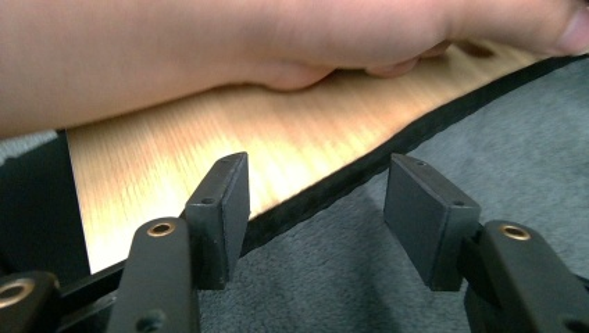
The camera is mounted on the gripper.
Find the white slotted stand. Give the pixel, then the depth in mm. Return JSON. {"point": null, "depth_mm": null}
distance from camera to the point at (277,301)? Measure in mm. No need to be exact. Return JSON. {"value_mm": 102}
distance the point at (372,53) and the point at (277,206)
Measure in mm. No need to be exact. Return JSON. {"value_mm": 67}
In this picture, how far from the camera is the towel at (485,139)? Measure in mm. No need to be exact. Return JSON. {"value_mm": 135}
